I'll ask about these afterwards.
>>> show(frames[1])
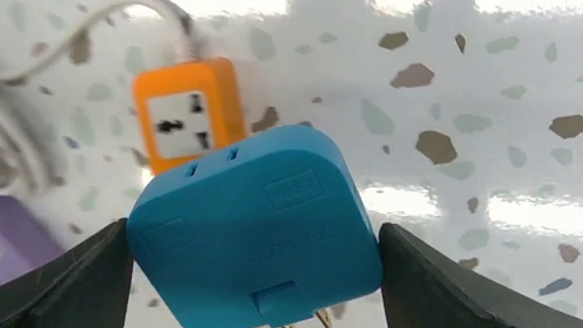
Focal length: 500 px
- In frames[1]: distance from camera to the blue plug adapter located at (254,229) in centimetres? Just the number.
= 13.4
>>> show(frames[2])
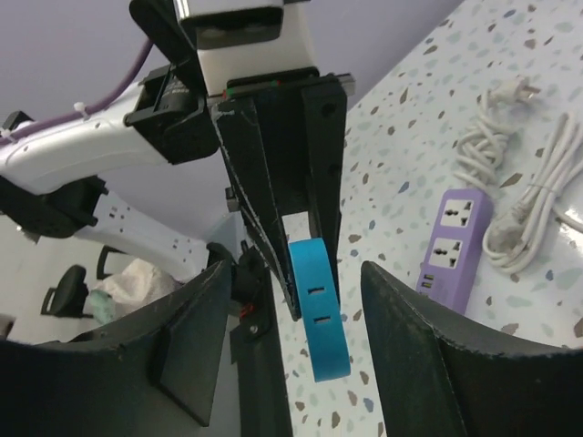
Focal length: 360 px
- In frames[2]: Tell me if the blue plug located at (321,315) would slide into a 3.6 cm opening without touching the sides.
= yep
